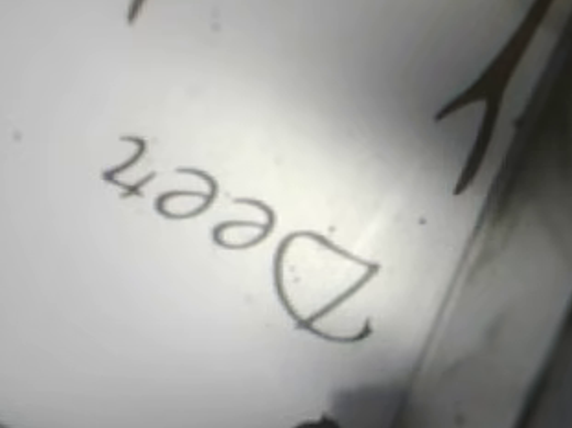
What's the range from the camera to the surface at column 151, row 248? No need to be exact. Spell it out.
One hundred thirty-seven millimetres.
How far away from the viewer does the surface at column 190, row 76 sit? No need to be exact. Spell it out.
One hundred thirty-four millimetres.
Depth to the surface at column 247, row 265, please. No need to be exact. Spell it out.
One hundred thirty-four millimetres.
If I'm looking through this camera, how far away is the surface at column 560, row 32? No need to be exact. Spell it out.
One hundred twenty-two millimetres.
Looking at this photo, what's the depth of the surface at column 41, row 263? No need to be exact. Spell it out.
One hundred forty-one millimetres.
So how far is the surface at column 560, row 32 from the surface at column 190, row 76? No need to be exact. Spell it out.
Fifty-three millimetres.
